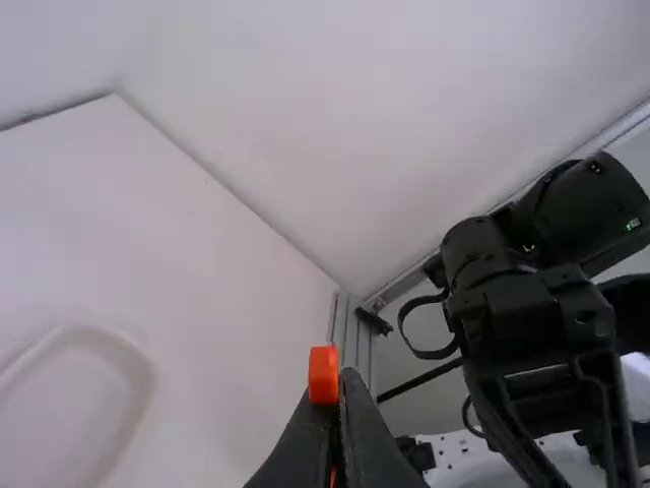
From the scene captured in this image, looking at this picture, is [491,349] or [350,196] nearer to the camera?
[491,349]

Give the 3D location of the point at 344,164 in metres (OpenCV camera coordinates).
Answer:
(0.025, -0.190, 0.900)

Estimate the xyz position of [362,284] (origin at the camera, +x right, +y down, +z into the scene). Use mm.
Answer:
(75, 96, 1054)

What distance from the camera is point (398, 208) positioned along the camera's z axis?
0.940m

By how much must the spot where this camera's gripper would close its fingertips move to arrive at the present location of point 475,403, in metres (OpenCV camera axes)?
(0.066, 0.038, 0.089)

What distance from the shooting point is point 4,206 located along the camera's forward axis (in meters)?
0.525

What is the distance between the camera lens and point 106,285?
56.3 centimetres

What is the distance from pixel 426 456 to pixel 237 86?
0.766 meters

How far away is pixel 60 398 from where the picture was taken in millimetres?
436

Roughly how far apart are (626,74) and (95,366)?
1.014 m

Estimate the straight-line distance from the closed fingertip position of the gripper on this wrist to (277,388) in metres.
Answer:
0.630

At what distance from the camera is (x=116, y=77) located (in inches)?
33.15

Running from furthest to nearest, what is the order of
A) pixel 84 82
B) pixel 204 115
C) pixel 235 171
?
pixel 235 171 → pixel 204 115 → pixel 84 82

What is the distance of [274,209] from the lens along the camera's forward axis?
97.9 centimetres

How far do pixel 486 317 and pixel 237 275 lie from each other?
65.4 centimetres

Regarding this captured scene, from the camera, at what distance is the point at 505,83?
78.2 centimetres

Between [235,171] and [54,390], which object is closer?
[54,390]

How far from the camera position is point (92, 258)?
1.878 ft

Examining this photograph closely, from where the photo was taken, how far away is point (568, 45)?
73.7cm

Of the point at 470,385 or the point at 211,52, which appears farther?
the point at 211,52

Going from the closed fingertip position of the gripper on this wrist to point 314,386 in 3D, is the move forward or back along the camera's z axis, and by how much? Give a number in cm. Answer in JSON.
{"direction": "back", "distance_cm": 1.8}

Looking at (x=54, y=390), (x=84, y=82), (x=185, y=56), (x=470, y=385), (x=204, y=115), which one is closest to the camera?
(x=470, y=385)

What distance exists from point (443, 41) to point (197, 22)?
0.485 metres

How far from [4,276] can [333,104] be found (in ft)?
2.082

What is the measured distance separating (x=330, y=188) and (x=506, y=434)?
79.9cm

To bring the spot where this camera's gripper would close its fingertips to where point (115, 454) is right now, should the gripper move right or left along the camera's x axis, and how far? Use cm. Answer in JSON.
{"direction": "left", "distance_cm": 24.5}

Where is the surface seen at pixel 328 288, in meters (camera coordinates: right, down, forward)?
(-0.014, 0.103, 1.020)
